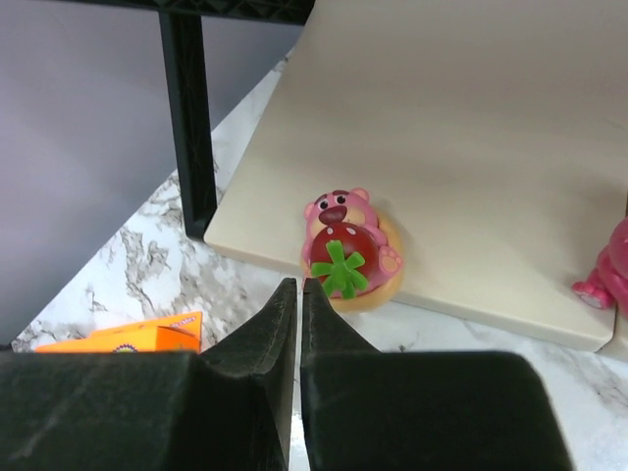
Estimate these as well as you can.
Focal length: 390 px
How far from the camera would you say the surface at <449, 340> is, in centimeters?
20.8 centimeters
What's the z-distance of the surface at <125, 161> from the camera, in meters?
0.332 meters
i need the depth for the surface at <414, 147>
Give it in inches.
9.2 inches
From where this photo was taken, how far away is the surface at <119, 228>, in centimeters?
34.3 centimeters
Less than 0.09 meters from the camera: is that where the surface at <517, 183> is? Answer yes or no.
no
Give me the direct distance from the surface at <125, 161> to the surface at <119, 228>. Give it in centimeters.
6.0 centimeters
